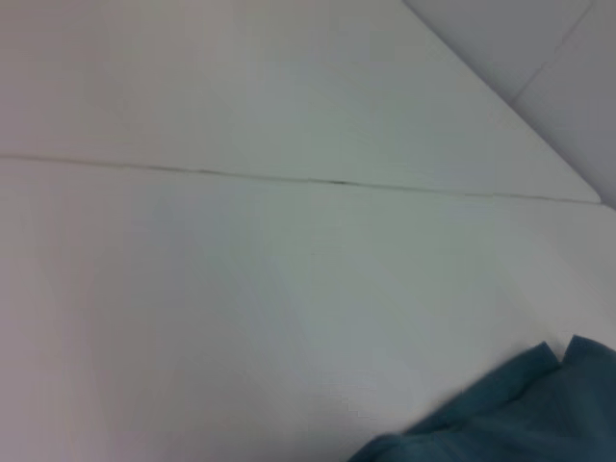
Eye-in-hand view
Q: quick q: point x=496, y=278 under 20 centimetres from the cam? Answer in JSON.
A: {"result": false}
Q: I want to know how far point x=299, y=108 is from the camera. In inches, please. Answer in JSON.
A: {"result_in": 18.6}
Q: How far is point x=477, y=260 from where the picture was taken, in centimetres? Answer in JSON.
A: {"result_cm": 43.6}
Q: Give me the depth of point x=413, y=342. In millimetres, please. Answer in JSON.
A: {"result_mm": 324}
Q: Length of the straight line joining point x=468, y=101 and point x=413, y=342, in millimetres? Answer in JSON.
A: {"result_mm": 497}
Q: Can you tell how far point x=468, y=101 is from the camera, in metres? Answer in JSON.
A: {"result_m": 0.741}
